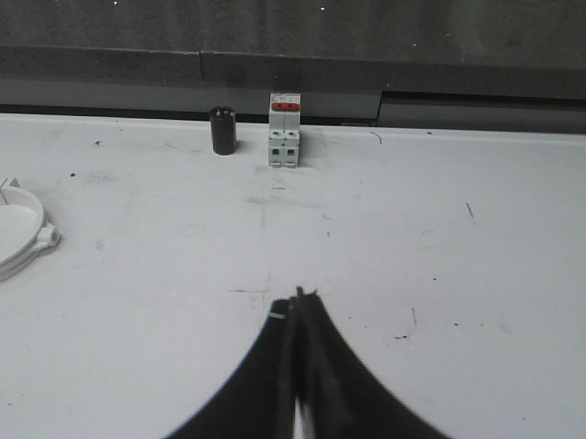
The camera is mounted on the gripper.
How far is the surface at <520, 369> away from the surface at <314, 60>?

0.380 metres

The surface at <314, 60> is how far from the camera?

0.532 metres

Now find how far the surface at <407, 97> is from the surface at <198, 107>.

0.274 metres

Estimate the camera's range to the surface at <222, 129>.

0.522 metres

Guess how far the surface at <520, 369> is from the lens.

0.355 metres

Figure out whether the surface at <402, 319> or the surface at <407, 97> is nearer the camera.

the surface at <402, 319>

